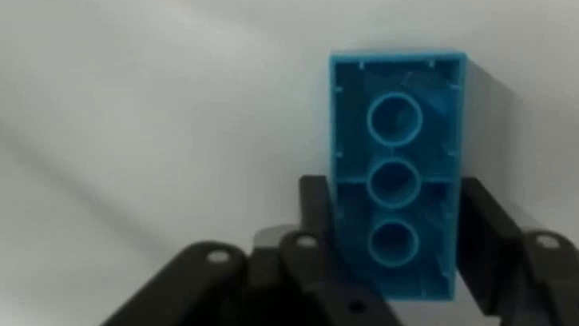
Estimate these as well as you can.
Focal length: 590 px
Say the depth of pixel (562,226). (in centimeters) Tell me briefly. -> Relative to the camera, pixel (562,226) sits at a depth of 17.0 centimeters.
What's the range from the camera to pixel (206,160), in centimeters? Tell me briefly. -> Pixel (206,160) is at a depth of 17.6 centimeters.
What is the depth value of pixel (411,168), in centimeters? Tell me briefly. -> The camera is separated from pixel (411,168) by 14.5 centimeters.
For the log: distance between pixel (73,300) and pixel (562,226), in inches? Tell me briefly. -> Pixel (73,300) and pixel (562,226) are 6.1 inches apart.
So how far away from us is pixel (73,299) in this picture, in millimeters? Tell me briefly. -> The camera sees pixel (73,299) at a depth of 194 millimeters.
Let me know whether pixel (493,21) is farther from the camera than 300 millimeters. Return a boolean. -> false
